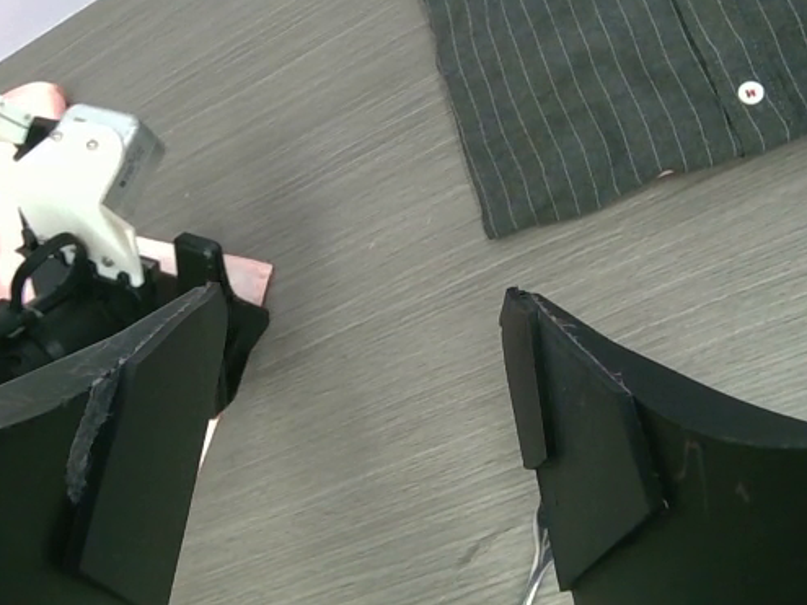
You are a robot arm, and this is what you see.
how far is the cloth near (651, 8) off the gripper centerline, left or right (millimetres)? right 147
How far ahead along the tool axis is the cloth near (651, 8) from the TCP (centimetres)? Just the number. 22.4
